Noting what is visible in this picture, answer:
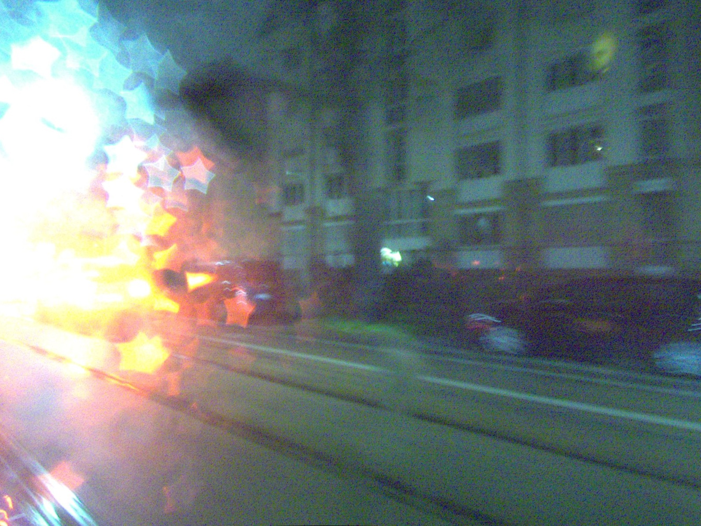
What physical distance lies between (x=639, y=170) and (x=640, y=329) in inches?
465

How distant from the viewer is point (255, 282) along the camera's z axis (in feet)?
43.8

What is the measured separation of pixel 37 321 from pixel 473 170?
696 inches

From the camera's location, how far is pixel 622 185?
16.2m

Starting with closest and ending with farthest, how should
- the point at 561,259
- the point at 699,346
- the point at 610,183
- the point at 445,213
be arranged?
the point at 699,346
the point at 610,183
the point at 561,259
the point at 445,213

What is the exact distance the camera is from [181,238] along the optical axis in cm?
3567

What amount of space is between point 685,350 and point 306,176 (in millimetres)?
22020

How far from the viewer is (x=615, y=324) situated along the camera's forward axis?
6989 mm

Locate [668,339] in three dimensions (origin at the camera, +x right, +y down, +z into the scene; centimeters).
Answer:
(462, 109, 664)

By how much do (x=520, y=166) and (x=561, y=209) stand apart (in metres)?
2.37

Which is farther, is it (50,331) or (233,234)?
(233,234)

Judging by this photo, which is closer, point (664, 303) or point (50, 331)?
point (664, 303)

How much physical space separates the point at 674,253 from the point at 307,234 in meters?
17.4

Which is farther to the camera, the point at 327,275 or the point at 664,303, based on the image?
the point at 327,275

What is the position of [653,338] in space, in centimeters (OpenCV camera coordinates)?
(445, 108, 670)

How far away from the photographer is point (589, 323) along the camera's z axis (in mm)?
7200

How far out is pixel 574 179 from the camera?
1743cm

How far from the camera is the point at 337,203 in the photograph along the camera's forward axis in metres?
25.0

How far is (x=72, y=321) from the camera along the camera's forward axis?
11141 mm

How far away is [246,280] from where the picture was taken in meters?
13.1

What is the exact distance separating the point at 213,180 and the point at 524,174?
23854mm

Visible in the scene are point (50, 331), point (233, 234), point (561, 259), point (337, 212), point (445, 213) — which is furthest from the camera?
point (233, 234)

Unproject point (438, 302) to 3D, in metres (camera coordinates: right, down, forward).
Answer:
(2.81, 1.23, 14.21)
